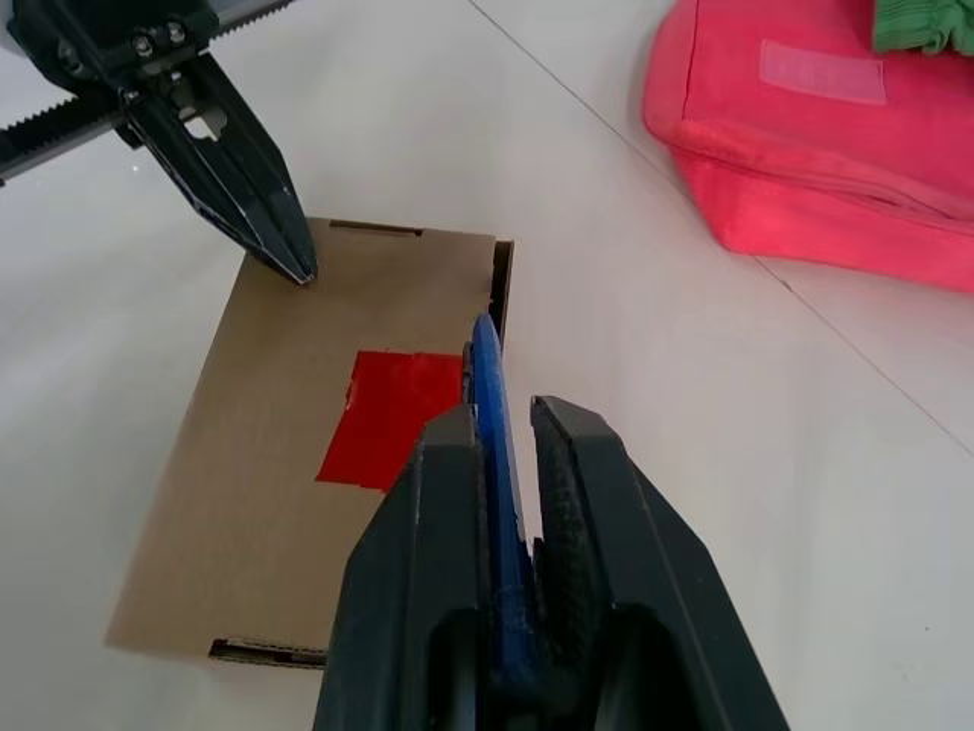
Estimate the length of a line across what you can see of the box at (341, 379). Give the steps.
Actual size ≈ 14.5 cm
Endpoints: (236, 660), (398, 228)
Size in the image = √((398 − 236)² + (660 − 228)²) = 461 px
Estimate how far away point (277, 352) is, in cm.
18.9
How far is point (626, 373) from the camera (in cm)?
26.7
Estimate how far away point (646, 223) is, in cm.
31.2
